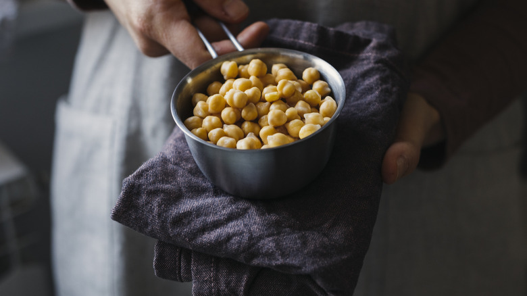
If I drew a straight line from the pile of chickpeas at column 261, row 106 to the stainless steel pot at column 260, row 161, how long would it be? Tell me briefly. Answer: Close to 5.4cm.
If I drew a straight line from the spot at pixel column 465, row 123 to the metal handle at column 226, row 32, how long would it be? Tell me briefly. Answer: Close to 19.4cm.
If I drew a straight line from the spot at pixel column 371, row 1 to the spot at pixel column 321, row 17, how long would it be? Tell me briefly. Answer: Close to 4.1cm.
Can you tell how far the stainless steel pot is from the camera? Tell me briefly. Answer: Roughly 37.7cm from the viewpoint.
